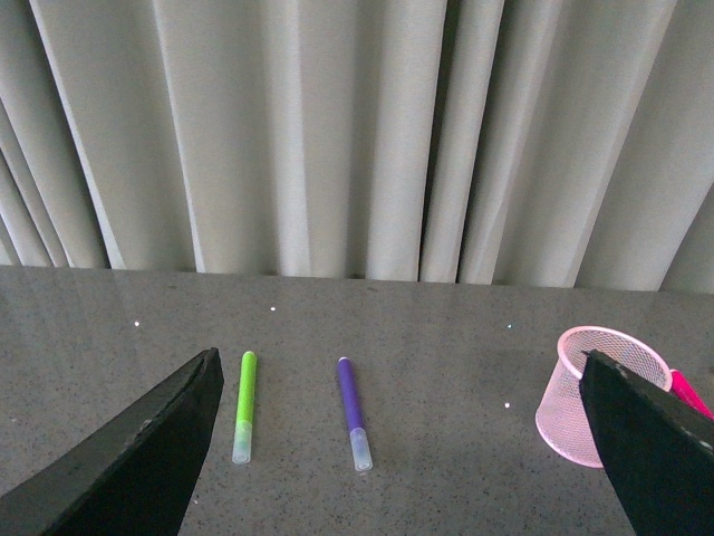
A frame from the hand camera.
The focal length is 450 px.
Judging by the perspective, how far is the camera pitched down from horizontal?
30°
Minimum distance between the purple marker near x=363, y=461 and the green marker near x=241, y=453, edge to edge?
87 mm
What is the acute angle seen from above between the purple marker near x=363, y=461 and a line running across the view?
81°
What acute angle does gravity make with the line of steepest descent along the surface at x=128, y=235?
5°
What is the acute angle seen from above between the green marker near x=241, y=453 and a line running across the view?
82°
